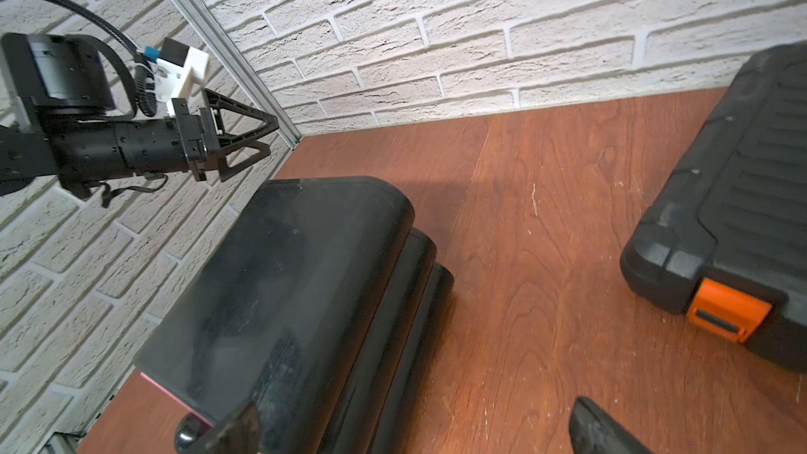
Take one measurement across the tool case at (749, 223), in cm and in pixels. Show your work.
True size ≈ 26.2 cm
Opposite edges: (749, 59), (749, 349)
Size in pixels = 349 - 59 = 290 px
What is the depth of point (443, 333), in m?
0.359
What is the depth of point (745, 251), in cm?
21.9
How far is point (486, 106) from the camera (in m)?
0.553
